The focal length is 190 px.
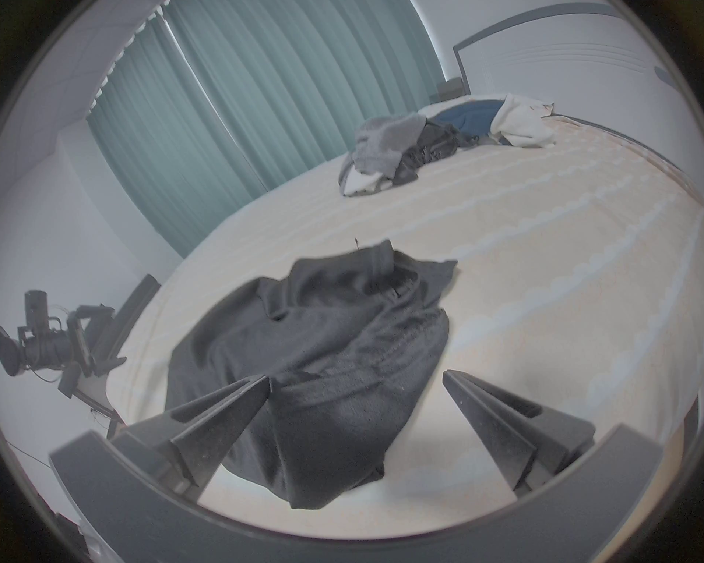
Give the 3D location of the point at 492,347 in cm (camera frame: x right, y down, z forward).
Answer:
(8.9, 4.2, 10.1)

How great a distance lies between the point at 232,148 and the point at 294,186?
3.399 ft

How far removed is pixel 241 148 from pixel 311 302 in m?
1.79

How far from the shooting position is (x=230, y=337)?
17.6 cm

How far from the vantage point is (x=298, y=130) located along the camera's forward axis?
1.21 m

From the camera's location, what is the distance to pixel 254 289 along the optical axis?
0.20m

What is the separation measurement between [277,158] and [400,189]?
1.50 m

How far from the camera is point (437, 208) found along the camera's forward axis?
232 millimetres

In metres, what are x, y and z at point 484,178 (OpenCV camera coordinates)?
(0.207, -0.161, 0.241)

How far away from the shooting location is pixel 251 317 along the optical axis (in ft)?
0.59

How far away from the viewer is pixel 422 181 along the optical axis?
1.021 feet

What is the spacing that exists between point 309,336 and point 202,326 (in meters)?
0.13

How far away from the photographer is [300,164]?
1396 mm

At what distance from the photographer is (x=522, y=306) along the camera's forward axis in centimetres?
10.7

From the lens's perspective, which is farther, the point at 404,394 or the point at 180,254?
the point at 180,254

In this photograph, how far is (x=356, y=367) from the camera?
0.370ft

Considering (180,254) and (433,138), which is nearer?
(433,138)

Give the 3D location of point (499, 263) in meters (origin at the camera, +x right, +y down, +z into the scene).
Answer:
(0.126, -0.015, 0.139)

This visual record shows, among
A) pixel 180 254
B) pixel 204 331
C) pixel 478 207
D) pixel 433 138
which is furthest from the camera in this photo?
pixel 180 254

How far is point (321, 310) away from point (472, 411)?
11.8 centimetres

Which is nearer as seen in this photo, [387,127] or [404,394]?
[404,394]

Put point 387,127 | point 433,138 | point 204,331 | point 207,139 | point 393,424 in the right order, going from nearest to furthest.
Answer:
point 393,424, point 204,331, point 387,127, point 433,138, point 207,139

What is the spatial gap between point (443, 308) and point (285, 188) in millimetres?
1057
